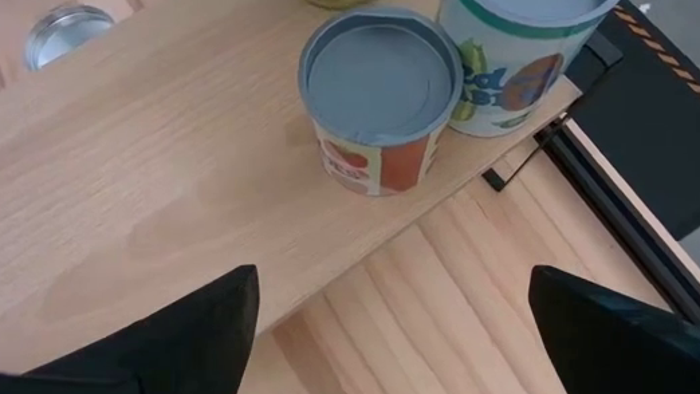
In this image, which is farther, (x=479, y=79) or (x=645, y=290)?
(x=645, y=290)

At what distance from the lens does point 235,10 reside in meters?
0.259

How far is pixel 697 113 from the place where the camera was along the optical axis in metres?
1.337

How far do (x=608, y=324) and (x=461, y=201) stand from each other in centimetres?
29.3

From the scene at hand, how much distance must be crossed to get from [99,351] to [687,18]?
1934 mm

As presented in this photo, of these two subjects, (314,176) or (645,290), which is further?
(645,290)

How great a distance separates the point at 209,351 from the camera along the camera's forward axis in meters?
0.078

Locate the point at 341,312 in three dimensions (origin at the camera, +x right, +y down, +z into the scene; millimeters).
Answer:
(-7, 91, 339)

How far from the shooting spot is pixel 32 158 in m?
0.233

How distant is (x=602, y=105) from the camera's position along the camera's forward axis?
4.403ft

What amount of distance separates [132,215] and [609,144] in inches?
55.67

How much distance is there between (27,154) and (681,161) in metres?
1.579

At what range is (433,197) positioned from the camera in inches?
8.47

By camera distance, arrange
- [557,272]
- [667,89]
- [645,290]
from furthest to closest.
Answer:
[667,89], [645,290], [557,272]

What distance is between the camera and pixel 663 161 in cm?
128.5

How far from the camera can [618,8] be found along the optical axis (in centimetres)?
146.9

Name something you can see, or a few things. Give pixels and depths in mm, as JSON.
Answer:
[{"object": "green-label can", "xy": [525, 30], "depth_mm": 147}, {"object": "orange-label can", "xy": [380, 98], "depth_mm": 180}]

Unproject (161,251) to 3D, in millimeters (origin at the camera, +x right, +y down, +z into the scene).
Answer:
(-92, 27, 215)
